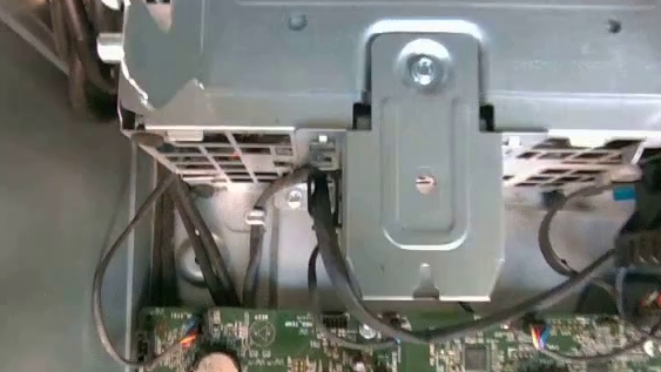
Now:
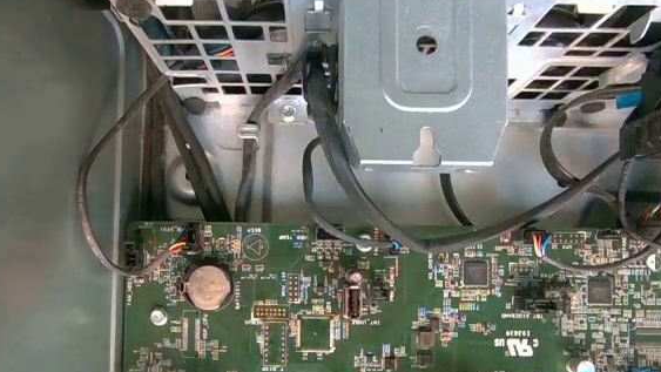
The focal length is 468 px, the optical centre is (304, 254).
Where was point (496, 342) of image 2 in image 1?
out of view
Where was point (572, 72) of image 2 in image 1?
[569, 172]
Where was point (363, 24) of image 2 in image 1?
[365, 164]
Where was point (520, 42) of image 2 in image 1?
[517, 156]
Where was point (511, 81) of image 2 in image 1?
[509, 178]
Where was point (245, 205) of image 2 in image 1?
[253, 289]
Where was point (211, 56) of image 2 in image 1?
[220, 162]
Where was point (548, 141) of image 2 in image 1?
[547, 235]
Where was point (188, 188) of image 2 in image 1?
[197, 270]
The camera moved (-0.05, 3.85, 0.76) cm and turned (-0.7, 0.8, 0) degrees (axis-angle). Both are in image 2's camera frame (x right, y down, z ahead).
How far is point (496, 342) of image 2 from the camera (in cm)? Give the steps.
In image 1: out of view, so can't triangulate
Depth ~ 21.4 cm
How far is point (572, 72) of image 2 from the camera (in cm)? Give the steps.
In image 1: (569, 172)
Lens distortion: small
Without the rotation = (569, 172) rotated by (0.7, -0.8, 0) degrees = (561, 167)
Parallax in y = 167 - 72 = 95 px
Pixels from centre = 167 - 254 = -87 px
Depth = (focal length * move down - pixels from centre * move ahead) / parallax = (468 * 3.85 - (-87) * 0.76) / 95 = (1801.8 - (-66.12)) / 95 = 1867.92 / 95 = 19.7 cm
